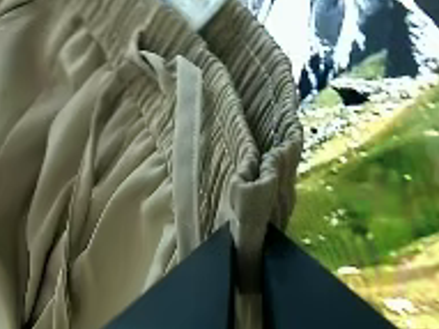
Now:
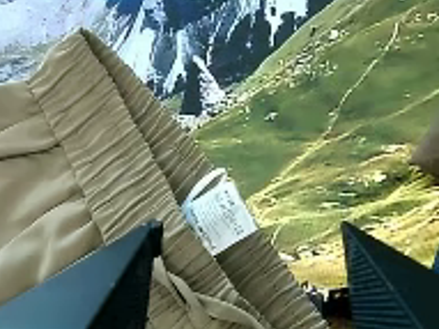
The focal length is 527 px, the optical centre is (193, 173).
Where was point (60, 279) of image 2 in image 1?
on the gripper
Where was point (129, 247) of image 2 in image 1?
on the gripper
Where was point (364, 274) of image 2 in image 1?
on the gripper
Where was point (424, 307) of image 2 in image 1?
on the gripper
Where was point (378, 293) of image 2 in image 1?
on the gripper
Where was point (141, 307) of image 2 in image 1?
on the gripper
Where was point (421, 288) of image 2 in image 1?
on the gripper
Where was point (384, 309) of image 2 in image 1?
on the gripper
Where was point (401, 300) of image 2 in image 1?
on the gripper
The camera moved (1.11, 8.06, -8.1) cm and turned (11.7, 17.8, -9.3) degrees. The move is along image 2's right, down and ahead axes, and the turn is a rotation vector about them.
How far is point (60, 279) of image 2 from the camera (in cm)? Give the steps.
In image 1: it moves with the camera, so can't triangulate
Depth ~ 12.2 cm
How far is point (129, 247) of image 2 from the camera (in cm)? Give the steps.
In image 1: it moves with the camera, so can't triangulate
Depth ~ 14.3 cm
